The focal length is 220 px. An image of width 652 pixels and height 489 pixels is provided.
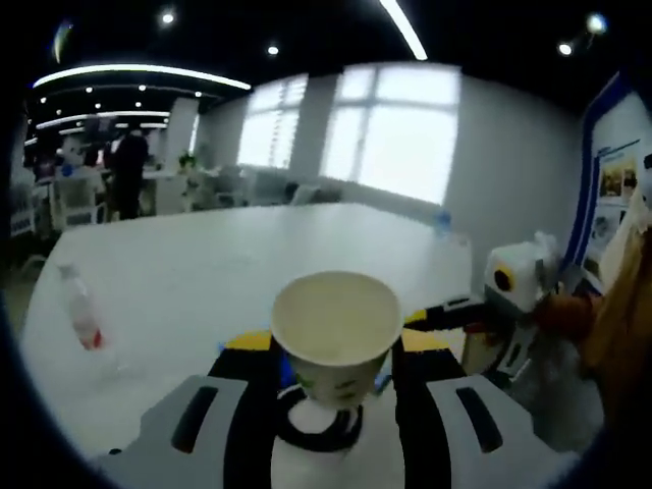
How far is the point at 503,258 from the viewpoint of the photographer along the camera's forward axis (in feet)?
0.516

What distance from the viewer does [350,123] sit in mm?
2603

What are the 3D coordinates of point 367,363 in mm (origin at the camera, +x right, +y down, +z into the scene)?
(14, 52, 80)

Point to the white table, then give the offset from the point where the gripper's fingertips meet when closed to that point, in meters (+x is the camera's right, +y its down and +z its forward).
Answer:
(204,265), offset (-0.342, 0.019, 0.370)

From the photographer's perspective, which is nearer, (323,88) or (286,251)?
(286,251)

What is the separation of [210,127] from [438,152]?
5872 mm

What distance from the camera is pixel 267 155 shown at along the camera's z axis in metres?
3.598

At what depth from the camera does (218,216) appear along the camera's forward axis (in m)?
0.927

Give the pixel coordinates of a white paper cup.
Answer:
(336, 331)

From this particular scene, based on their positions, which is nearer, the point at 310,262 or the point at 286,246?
the point at 310,262

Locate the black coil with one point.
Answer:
(321,428)

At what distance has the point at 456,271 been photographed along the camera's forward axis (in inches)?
31.48

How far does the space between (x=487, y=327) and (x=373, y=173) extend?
255.0cm

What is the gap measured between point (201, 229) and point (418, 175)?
2206mm

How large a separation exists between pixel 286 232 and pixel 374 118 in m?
2.250

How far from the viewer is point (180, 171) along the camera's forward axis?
2552 millimetres

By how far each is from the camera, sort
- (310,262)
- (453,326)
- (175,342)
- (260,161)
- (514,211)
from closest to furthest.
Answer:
(453,326), (175,342), (310,262), (514,211), (260,161)

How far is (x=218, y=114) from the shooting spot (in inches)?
180.19

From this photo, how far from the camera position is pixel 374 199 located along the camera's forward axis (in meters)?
2.585

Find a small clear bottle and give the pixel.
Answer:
[82, 321]

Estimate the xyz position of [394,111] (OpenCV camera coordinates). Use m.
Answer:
(0.731, -1.557, 2.242)
